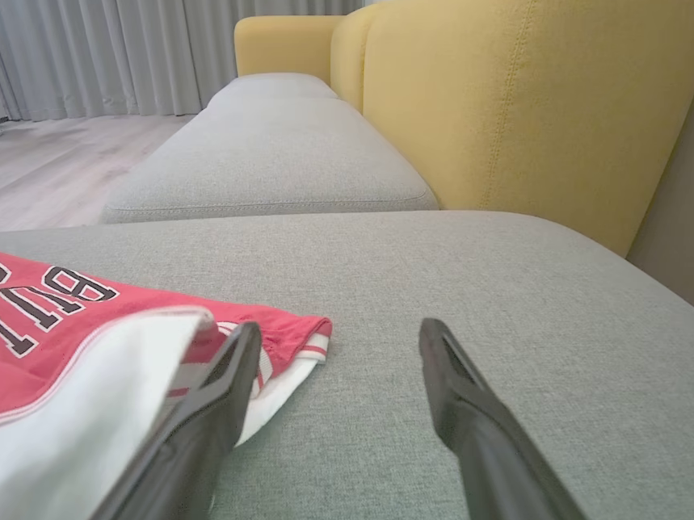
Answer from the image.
1. Checking: how far is the surface at 136,106 from my camera right now in cm? Just the number.
343.7
2. Please tell me the depth of the yellow backrest seen at 527,98 as seen from the camera. Measure in cm. Just the number.
55.9
3. Where along the depth axis is the surface at 296,336, counting from the camera in cm? Just the number.
23.3
